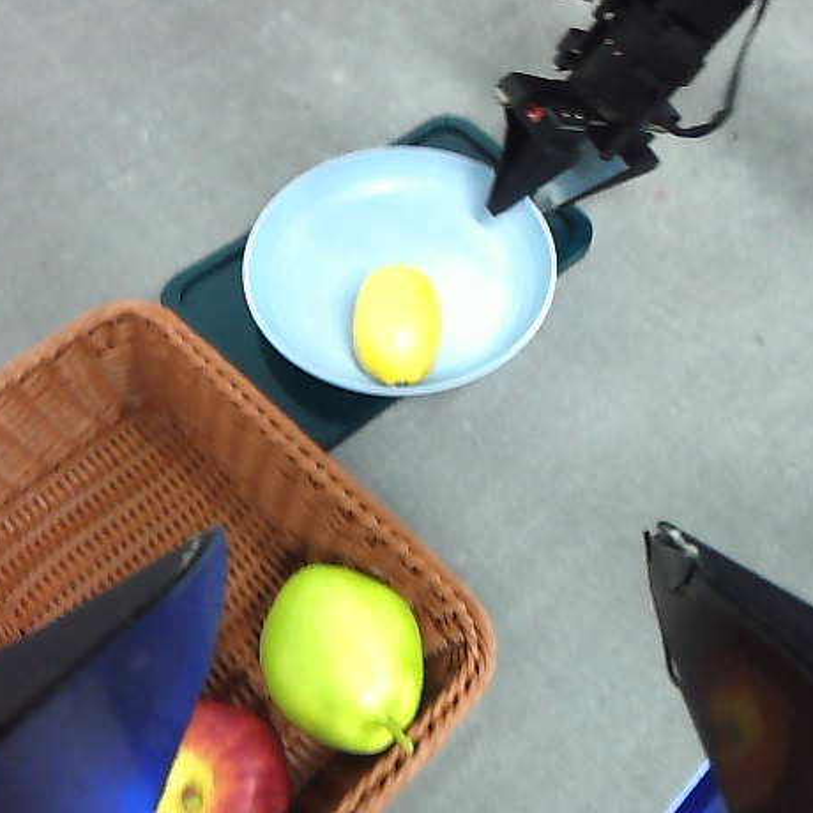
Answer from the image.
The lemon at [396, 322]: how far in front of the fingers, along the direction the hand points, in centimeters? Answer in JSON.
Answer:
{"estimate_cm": 33.8}
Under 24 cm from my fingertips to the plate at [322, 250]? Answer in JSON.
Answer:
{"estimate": false}
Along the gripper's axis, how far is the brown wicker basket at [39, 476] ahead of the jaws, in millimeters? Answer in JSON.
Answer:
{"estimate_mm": 301}
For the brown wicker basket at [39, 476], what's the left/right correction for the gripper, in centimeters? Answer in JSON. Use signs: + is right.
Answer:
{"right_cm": -23.0}
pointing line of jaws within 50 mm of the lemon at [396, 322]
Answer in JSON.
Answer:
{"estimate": false}
